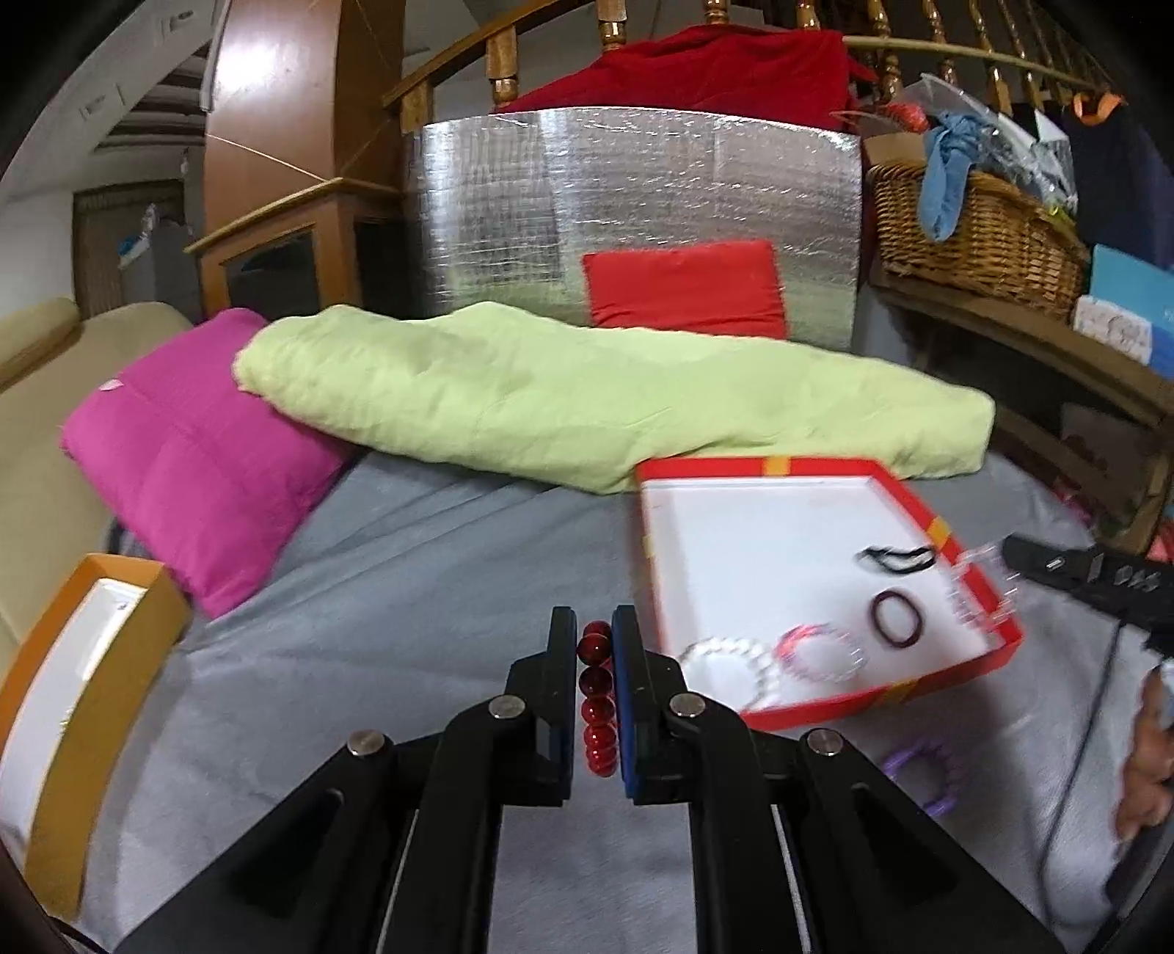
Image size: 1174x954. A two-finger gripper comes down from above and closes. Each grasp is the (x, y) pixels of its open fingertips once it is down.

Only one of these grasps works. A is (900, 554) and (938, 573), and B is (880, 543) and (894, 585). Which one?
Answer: B

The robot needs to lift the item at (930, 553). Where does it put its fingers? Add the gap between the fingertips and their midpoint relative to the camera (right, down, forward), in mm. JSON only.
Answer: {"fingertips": [[905, 540], [932, 590]], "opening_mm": 65, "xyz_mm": [280, 51, 302]}

